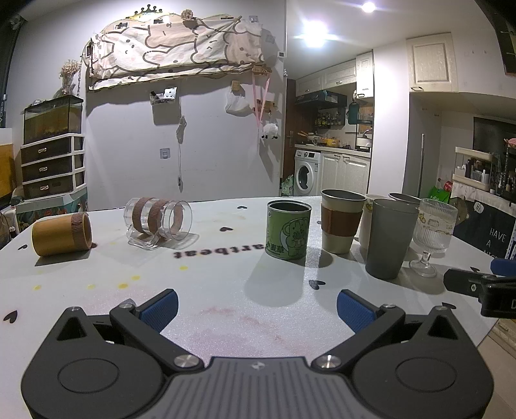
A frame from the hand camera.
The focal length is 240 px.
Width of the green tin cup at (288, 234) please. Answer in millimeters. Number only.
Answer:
69
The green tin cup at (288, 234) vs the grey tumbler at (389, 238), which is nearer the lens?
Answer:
grey tumbler
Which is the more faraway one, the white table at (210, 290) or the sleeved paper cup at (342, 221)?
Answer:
sleeved paper cup
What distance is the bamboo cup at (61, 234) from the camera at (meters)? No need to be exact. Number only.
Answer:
0.33
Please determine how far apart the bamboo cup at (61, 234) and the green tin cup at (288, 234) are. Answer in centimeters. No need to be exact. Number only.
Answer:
40
